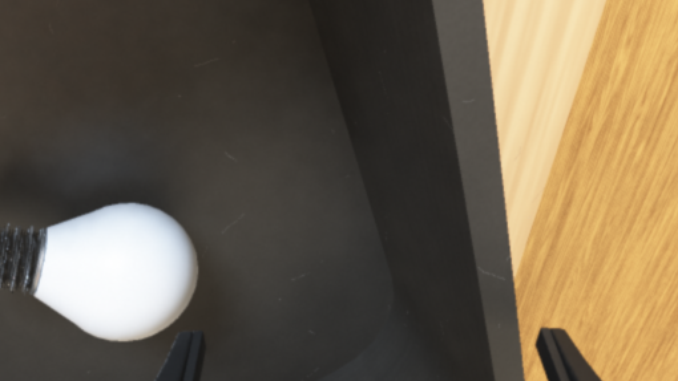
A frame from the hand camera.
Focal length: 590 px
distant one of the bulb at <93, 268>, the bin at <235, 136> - The bin
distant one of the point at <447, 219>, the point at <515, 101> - The point at <515, 101>
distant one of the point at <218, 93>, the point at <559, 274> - The point at <559, 274>
